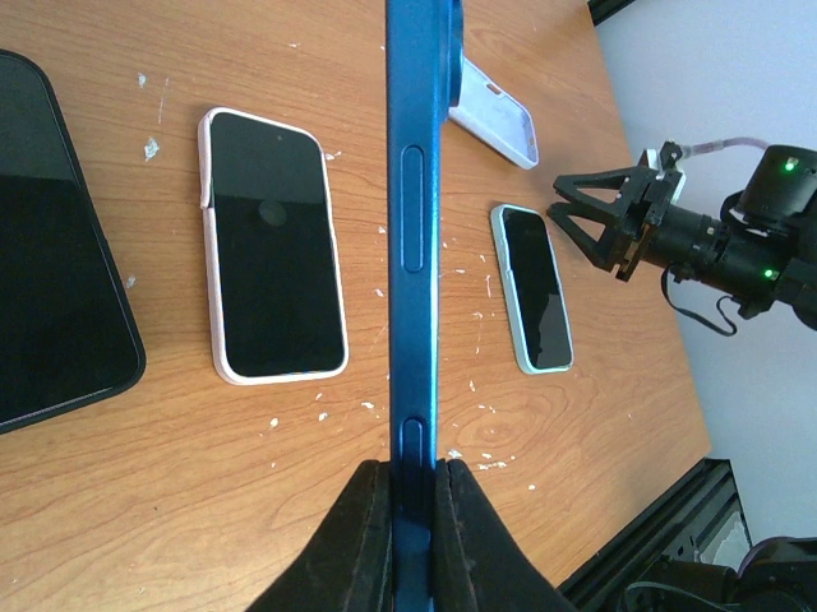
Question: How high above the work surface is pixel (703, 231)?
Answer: 13.0 centimetres

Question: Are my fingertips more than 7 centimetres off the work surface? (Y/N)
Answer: Y

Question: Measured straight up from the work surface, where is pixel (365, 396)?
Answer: 0.0 centimetres

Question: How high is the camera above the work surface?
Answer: 24.3 centimetres

